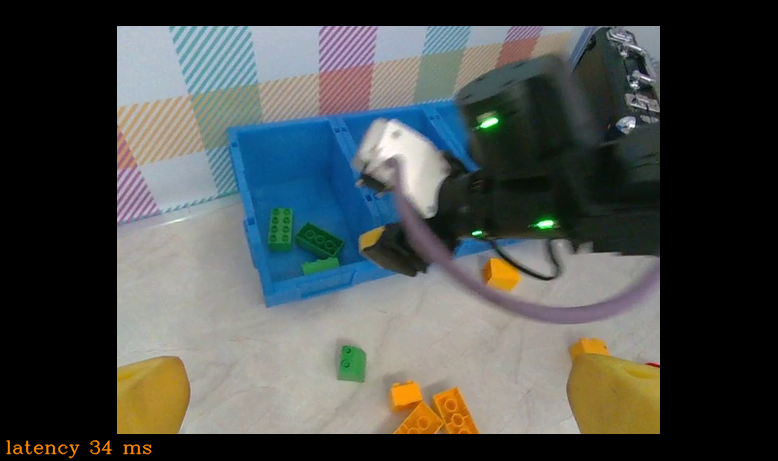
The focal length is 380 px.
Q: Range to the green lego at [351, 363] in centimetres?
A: ~42.5 cm.
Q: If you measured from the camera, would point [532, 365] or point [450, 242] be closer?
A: Point [450, 242].
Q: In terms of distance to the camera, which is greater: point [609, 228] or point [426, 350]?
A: Point [426, 350].
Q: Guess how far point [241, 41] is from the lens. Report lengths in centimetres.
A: ~45.0 cm.
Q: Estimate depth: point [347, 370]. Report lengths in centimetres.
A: ~42.1 cm.
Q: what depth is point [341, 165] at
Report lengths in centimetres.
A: ~53.6 cm.
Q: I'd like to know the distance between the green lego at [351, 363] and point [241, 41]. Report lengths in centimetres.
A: ~40.0 cm.
